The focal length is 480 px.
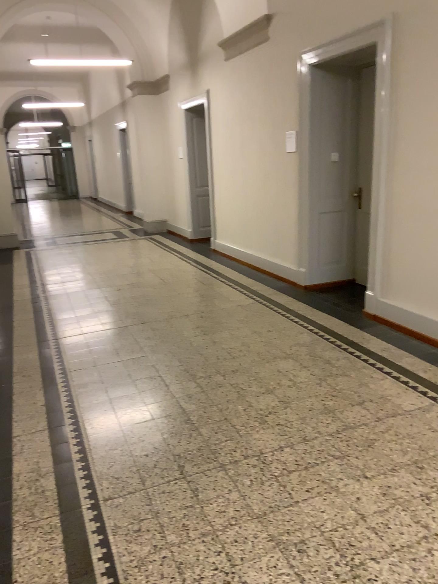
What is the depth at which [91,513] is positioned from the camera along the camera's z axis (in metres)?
2.18

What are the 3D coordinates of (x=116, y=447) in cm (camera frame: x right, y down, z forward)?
(-56, 90, 268)

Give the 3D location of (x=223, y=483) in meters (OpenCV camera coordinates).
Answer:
(0.03, 0.96, 2.34)

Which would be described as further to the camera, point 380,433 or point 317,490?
point 380,433

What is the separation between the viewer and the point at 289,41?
484cm

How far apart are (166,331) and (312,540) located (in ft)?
8.69

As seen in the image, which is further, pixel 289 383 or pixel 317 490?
pixel 289 383

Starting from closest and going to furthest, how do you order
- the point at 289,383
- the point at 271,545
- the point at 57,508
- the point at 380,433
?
1. the point at 271,545
2. the point at 57,508
3. the point at 380,433
4. the point at 289,383

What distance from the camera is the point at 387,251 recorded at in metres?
4.18

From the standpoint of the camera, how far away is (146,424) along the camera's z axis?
9.52ft

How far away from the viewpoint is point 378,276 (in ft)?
14.0

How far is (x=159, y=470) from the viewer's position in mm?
2467

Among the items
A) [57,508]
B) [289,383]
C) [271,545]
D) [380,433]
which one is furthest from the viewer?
[289,383]

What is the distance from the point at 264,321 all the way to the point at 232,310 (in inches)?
17.7

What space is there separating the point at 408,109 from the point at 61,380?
133 inches

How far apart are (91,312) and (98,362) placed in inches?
48.9

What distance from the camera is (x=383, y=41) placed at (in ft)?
12.5

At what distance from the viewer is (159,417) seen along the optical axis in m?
2.98

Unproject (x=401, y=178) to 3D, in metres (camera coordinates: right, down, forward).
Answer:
(1.51, -0.89, 3.99)

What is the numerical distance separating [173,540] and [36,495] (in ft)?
2.48

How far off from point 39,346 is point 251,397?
206 centimetres

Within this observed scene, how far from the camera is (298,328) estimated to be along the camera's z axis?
428 cm

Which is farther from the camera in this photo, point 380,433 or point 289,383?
point 289,383
